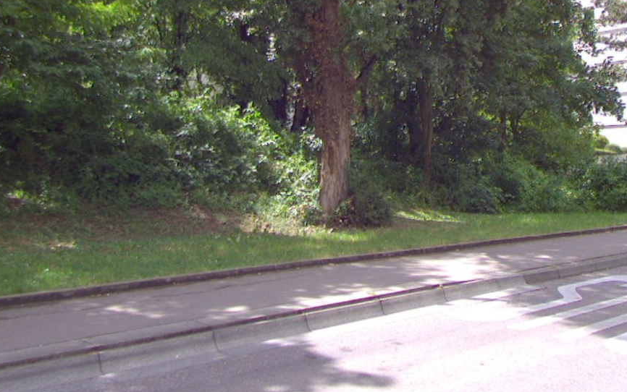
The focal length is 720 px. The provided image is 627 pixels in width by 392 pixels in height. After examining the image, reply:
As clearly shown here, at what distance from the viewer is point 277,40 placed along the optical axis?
1334 cm

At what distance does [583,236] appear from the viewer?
12.8m

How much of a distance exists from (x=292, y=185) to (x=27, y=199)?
5.40 m

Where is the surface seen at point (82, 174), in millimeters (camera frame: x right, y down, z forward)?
(-4250, -383, 13130)

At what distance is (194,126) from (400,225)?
4.63 m

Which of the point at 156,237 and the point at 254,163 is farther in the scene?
the point at 254,163

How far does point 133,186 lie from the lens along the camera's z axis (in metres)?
13.6

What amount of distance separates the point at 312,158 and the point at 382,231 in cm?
447

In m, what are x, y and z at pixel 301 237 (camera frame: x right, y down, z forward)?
(-0.20, 0.62, 11.21)

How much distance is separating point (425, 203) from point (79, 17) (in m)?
9.49

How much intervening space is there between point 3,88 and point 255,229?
670cm

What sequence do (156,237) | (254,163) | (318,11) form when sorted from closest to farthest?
(156,237)
(318,11)
(254,163)

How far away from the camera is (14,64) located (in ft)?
38.1

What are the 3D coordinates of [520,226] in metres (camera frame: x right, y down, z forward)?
(3.78, 0.54, 13.28)

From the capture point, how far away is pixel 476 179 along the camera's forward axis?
20.1 meters

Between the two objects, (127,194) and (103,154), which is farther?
(103,154)

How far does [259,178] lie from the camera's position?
14757 millimetres

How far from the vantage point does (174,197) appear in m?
13.6

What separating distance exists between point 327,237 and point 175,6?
11440 millimetres

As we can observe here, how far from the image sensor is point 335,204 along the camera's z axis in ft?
45.2

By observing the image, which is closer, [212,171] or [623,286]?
[623,286]

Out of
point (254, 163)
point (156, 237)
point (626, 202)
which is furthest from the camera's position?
point (626, 202)

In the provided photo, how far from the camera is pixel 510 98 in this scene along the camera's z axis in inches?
957
